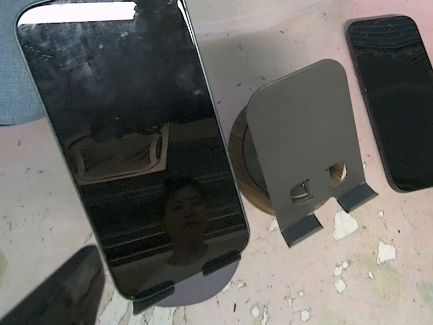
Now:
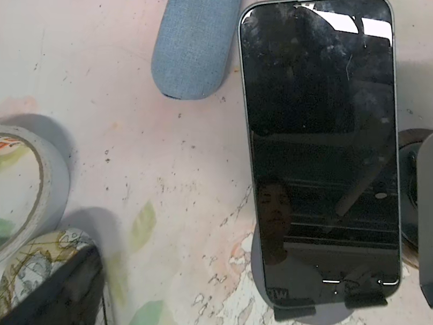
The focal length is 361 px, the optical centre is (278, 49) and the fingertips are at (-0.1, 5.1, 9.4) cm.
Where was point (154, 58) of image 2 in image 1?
out of view
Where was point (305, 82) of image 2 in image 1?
[106, 74]
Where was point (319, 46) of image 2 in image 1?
[112, 35]
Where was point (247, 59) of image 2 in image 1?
[34, 65]
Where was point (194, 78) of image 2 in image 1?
[25, 98]
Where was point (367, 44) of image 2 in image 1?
[162, 23]
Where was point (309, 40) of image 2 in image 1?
[100, 32]
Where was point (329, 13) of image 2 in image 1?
[115, 0]
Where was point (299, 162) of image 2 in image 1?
[131, 154]
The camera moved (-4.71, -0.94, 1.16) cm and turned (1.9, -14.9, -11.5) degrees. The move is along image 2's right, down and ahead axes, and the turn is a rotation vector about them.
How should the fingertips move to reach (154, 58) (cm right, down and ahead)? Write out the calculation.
Match in image 1: out of view, so can't triangulate
Depth: about 29.0 cm
Right of the camera = (x - centre x) * depth / focal length = (154 - 278) * 29.0 / 361 = -10.0 cm
Down from the camera = (y - centre y) * depth / focal length = (58 - 49) * 29.0 / 361 = 0.7 cm
Offset = (right, down, depth) - fingertips = (-10.0, 0.7, 29.0) - (-0.1, 5.1, 9.4) = (-9.9, -4.4, 19.6) cm
Would the fingertips close on that exact spot? no
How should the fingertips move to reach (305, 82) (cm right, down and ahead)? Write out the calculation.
Match in image 1: (106, 74)
Lens distortion: small
With the camera's turn undone = (106, 74) rotated by (-1.9, 14.9, 11.5) degrees = (207, 60)
Parallax in x = 207 - 305 = -98 px
Pixels from centre = 207 - 278 = -71 px
Depth = (focal length * move right - pixels from centre * move ahead) / parallax = (361 * (-4.71) - (-71) * 1.16) / (-98) = (-1700.31 - (-82.36)) / (-98) = -1617.95 / (-98) = 16.5 cm
Right of the camera = (x - centre x) * depth / focal length = (305 - 278) * 16.5 / 361 = 1.2 cm
Down from the camera = (y - centre y) * depth / focal length = (82 - 49) * 16.5 / 361 = 1.5 cm
Offset = (right, down, depth) - fingertips = (1.2, 1.5, 16.5) - (-0.1, 5.1, 9.4) = (1.3, -3.6, 7.1) cm
Would the fingertips close on that exact spot? no
